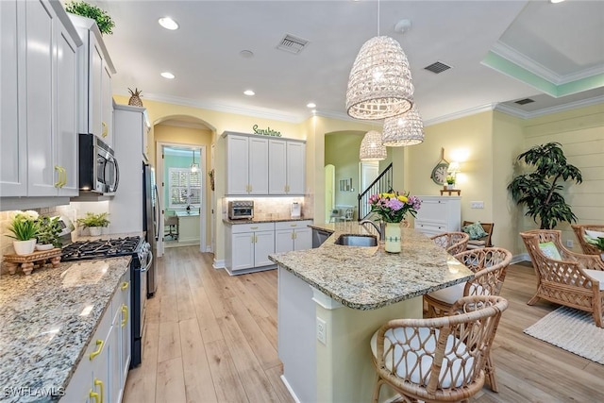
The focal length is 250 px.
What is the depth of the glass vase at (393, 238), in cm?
201.6
